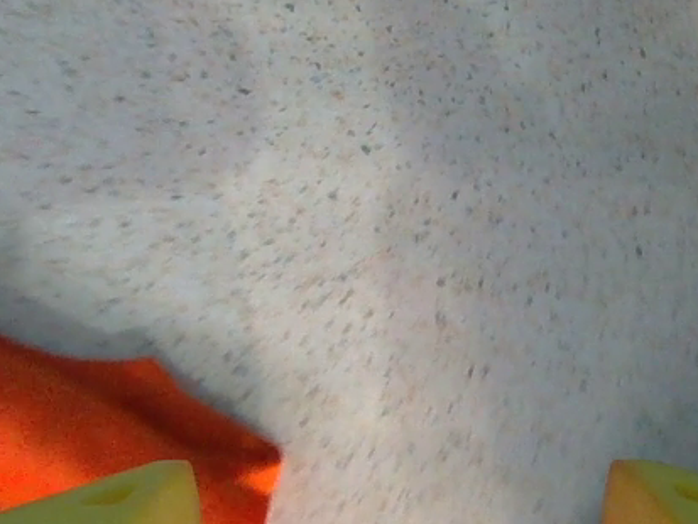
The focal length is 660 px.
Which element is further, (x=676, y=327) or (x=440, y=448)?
(x=676, y=327)

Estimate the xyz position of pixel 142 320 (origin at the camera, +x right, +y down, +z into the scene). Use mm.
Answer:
(-79, 22, 260)

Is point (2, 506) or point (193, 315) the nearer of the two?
point (2, 506)

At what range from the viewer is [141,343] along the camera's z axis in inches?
10.16

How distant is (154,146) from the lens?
27.4 centimetres

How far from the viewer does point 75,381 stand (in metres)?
0.231

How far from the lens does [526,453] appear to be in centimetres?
27.4

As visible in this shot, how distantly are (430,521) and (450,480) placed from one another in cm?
1.8

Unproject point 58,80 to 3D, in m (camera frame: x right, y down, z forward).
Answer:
(-0.117, -0.074, 0.273)

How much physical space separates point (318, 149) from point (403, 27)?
0.242 feet

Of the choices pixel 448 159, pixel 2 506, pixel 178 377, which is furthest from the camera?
pixel 448 159

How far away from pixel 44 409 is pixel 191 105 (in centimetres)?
13.4

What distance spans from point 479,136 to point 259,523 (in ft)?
0.615

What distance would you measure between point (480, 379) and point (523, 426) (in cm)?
2.7

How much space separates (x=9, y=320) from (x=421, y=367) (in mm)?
159

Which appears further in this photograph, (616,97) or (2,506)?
(616,97)

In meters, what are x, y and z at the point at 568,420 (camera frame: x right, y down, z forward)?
(0.095, 0.068, 0.280)

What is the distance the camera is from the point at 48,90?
0.272 meters

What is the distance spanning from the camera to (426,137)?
0.968ft

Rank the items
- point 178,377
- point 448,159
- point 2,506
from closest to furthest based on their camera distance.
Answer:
point 2,506 < point 178,377 < point 448,159

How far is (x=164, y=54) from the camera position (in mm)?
282

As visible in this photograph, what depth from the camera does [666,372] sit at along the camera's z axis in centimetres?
29.2

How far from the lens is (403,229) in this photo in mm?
284
